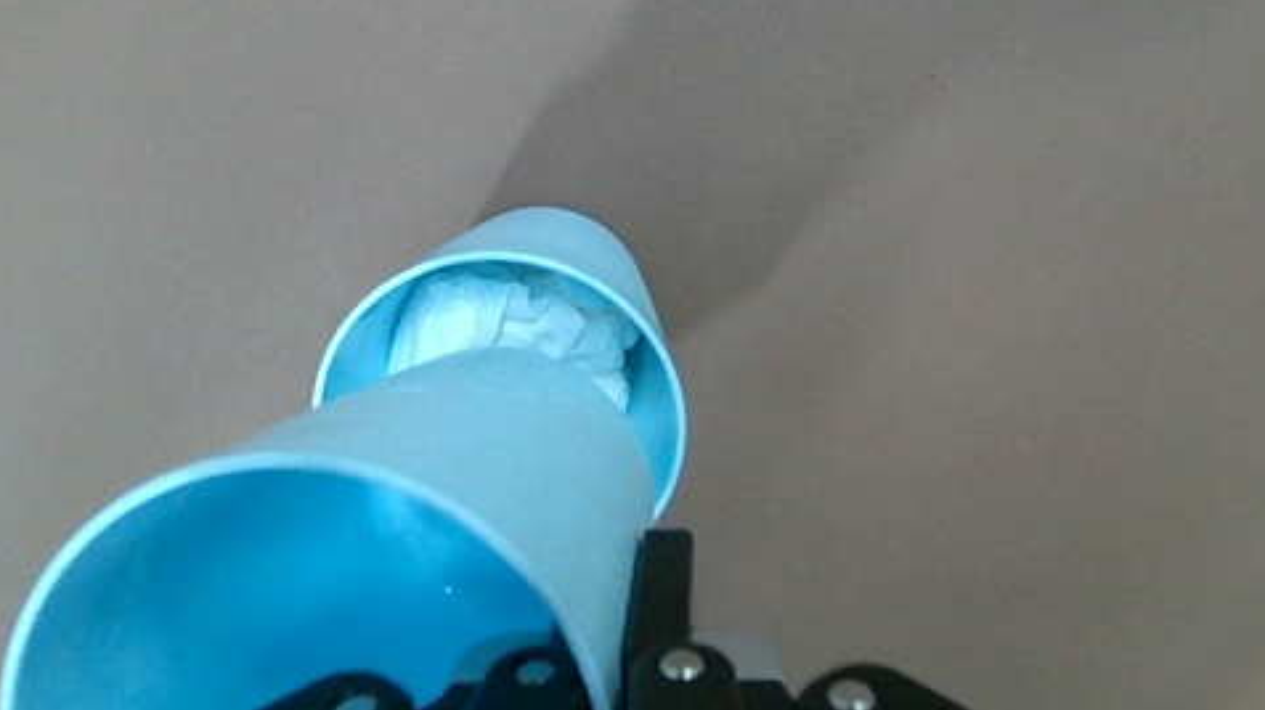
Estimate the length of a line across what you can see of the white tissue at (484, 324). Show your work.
Physical size ≈ 4.6 cm
Edges: (404, 312), (629, 348)
Size in pixels = √((629 − 404)² + (348 − 312)²) = 228 px
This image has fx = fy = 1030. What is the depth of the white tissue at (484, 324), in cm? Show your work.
Depth = focal length × physical size ÷ size in pixels = 1030 × 4.6 ÷ 228 = 20.8 cm
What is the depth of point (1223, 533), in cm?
30.6
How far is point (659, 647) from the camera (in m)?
0.122
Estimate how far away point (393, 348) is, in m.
0.208
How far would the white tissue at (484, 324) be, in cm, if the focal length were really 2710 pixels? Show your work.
Depth = focal length × physical size ÷ size in pixels = 2710 × 4.6 ÷ 228 = 54.7 cm
